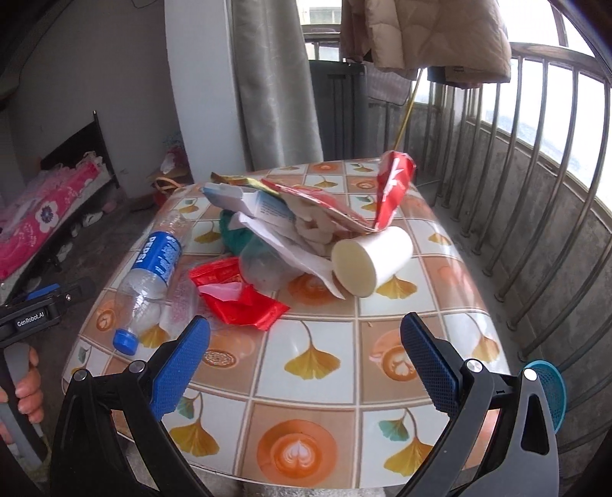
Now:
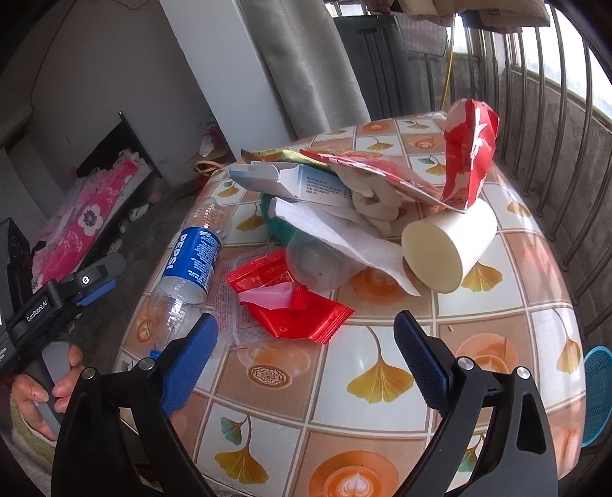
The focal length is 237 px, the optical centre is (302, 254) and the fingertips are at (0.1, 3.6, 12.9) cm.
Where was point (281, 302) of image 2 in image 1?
[233, 296]
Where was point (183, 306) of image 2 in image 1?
[144, 300]
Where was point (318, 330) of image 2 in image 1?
[262, 320]
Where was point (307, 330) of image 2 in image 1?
[252, 320]
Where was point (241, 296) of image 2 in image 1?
[201, 288]
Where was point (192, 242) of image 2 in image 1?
[160, 244]
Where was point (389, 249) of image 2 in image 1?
[321, 263]
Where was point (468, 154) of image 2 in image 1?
[383, 191]
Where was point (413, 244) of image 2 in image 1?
[339, 258]
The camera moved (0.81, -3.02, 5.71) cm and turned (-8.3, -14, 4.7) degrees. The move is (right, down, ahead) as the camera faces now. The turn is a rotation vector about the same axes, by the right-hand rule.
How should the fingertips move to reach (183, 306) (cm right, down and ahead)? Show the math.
Same point in image 1: (144, 300)
Lens distortion: too large to triangulate
Estimated depth ≈ 22.3 cm
Right of the camera ≈ -12.7 cm
Down from the camera ≈ 5.5 cm
From the fingertips = (right, down, depth) - fingertips = (-12.7, 5.5, 22.3) - (0.1, 3.6, 12.9) = (-12.8, 1.9, 9.4) cm
Between the fingers? no
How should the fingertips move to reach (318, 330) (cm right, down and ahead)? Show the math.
Same point in image 1: (262, 320)
Lens distortion: small
Without the rotation = (262, 320) rotated by (8.3, 14, -4.7) degrees = (325, 284)
Parallax in y = 284 - 330 = -46 px
Pixels from centre = 284 - 254 = 30 px
Depth = (focal length * move down - pixels from centre * move ahead) / parallax = (237 * (-3.02) - 30 * 5.71) / (-46) = (-715.74 - 171.3) / (-46) = -887.04 / (-46) = 19.3 cm
Right of the camera ≈ 1.3 cm
Down from the camera ≈ 6.4 cm
From the fingertips = (right, down, depth) - fingertips = (1.3, 6.4, 19.3) - (0.1, 3.6, 12.9) = (1.2, 2.8, 6.4) cm
Between the fingers? no
